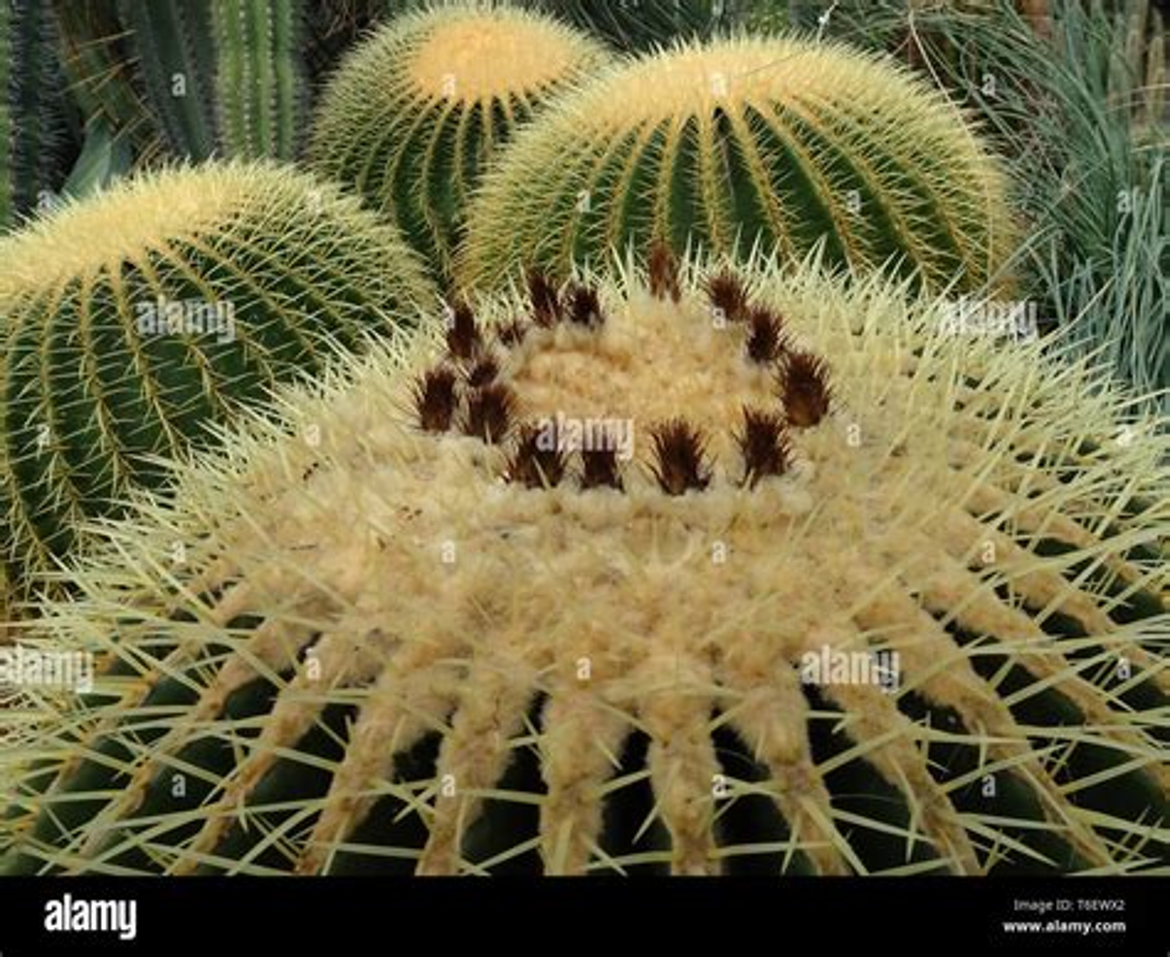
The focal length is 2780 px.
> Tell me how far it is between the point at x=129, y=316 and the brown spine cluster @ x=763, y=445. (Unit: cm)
84.1
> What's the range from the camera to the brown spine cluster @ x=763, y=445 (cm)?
146.1
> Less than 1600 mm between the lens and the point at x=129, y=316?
no
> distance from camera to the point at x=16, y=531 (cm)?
218.1
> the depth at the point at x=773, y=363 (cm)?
155.3
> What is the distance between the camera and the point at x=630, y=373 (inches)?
62.0
